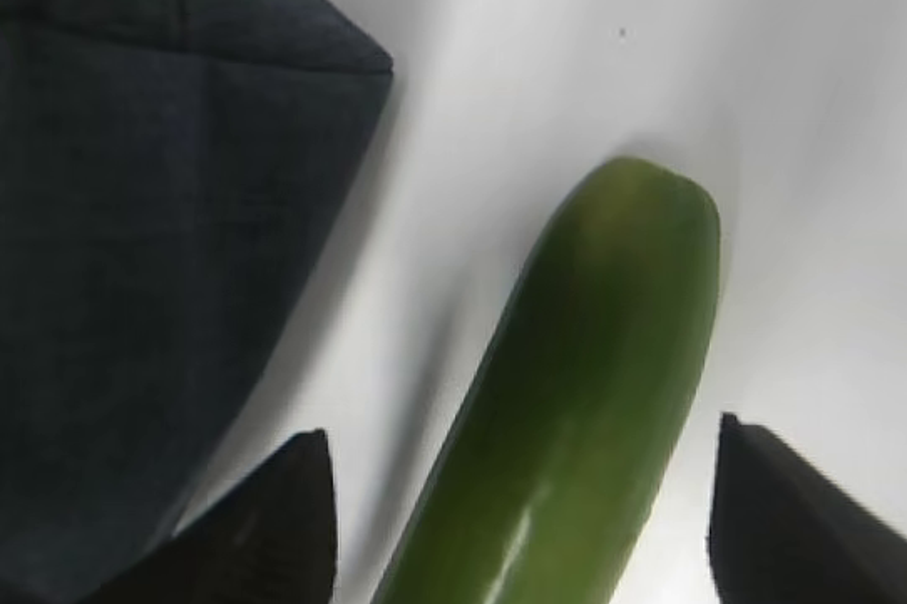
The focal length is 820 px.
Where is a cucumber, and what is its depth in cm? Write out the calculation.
Position in the image: (519, 537)
Edge pixels: (447, 436), (641, 525)
Span in the image = sqrt((641 - 447)**2 + (525 - 436)**2) = 213 px
True span ~ 4.5 cm
Depth = focal length * true span / span in the image = 820 * 4.5 / 213 = 17.3 cm
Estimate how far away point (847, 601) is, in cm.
7.8
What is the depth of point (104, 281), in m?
0.14
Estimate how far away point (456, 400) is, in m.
0.21
